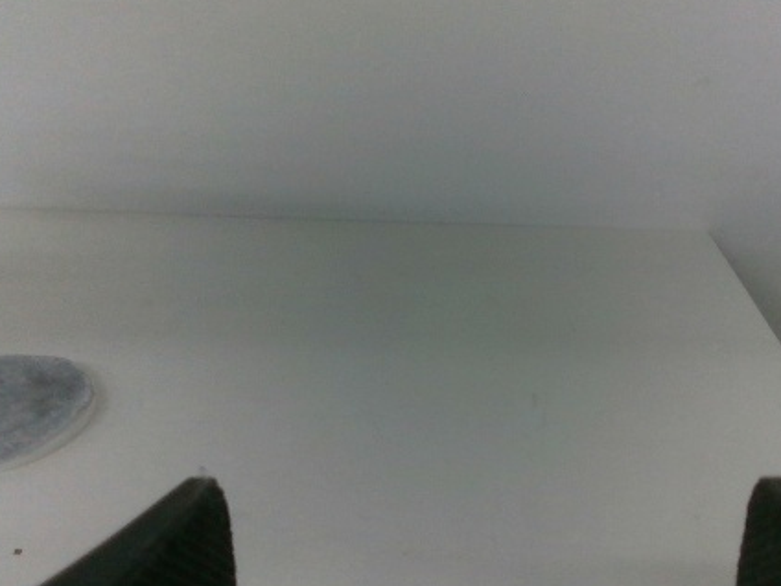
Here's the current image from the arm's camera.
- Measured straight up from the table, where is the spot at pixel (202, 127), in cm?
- around 6.9 cm
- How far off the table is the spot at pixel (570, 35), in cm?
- around 14.5 cm
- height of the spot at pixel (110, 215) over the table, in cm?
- around 0.0 cm
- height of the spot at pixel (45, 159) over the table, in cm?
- around 4.0 cm
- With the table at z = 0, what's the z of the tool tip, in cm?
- around 16.0 cm
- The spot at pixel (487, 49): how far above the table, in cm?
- around 13.4 cm
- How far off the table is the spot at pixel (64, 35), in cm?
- around 13.1 cm
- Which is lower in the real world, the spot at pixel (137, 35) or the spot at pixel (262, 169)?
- the spot at pixel (262, 169)
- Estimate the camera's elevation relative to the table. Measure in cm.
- around 24.5 cm
